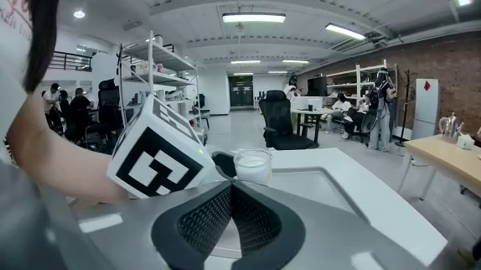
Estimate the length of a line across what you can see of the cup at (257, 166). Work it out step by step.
Actual size ≈ 5.1 cm
Edge pixels: (235, 166), (271, 166)
Size in the image = 271 - 235 = 36 px
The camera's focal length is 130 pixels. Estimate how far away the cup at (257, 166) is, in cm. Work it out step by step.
Distance from the camera = focal length · actual size / size in the image = 130 · 5.1 / 36 = 18.4 cm
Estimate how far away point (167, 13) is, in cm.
183.7
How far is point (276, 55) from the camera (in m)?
4.668
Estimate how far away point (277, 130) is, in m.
1.689
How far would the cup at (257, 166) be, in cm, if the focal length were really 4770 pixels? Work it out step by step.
Distance from the camera = focal length · actual size / size in the image = 4770 · 5.1 / 36 = 675.8 cm
